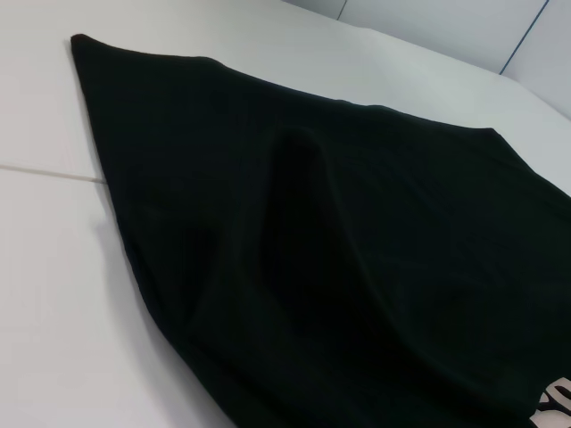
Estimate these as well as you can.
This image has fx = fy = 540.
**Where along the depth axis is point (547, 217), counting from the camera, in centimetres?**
About 54.8 centimetres

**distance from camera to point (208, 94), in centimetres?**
About 45.2 centimetres

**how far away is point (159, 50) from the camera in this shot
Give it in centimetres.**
About 50.6 centimetres

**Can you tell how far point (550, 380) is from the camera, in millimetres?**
About 330 millimetres

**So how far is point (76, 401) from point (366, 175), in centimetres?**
About 31.3 centimetres

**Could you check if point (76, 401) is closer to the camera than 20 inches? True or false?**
True

